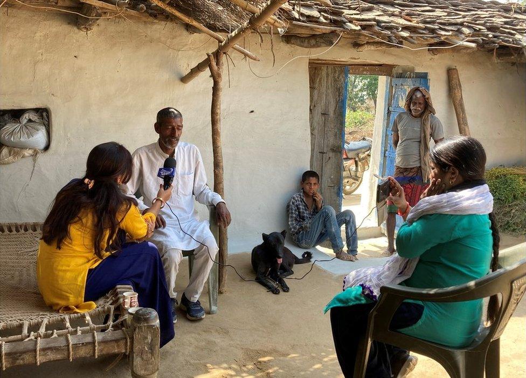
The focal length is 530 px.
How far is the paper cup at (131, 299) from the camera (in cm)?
293.4
